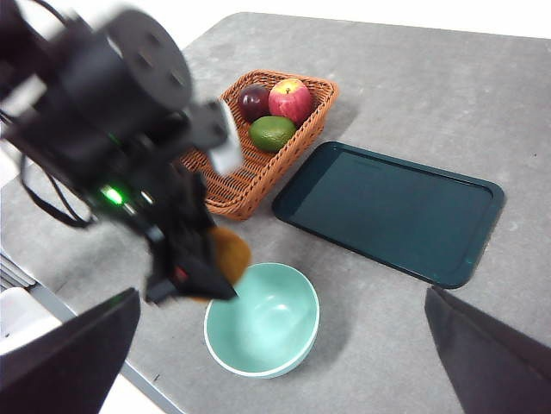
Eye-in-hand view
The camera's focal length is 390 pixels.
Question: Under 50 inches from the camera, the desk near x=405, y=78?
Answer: yep

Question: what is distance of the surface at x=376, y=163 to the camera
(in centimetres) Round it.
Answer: Approximately 56 centimetres.

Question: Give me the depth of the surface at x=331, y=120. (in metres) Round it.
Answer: Estimated at 0.66 metres.

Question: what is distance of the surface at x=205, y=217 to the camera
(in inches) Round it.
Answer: Somewhere near 13 inches.

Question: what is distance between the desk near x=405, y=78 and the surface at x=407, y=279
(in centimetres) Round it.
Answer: roughly 40 centimetres

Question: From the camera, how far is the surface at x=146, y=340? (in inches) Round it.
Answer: Around 18 inches.

